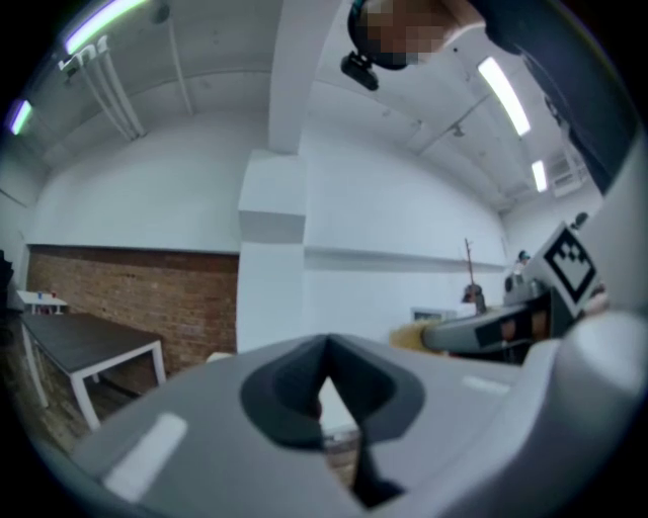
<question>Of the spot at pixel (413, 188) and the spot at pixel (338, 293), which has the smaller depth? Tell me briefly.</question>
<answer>The nearer one is the spot at pixel (338, 293).</answer>
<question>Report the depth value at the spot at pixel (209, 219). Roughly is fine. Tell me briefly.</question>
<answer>Close to 89 cm.</answer>
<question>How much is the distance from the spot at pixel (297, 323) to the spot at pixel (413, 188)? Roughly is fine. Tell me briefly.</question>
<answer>Just about 171 cm.</answer>
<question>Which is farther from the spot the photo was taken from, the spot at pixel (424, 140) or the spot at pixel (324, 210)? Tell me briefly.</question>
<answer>the spot at pixel (424, 140)</answer>
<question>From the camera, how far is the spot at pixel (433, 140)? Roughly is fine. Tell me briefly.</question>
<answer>Roughly 139 cm.</answer>
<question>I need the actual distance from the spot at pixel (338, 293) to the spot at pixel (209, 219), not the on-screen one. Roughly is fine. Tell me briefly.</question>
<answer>It comes to 109 cm.</answer>
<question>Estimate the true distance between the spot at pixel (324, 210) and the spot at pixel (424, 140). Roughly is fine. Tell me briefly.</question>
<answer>I'd say 176 cm.</answer>
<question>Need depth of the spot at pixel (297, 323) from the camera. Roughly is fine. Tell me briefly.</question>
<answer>It's about 88 cm away.</answer>
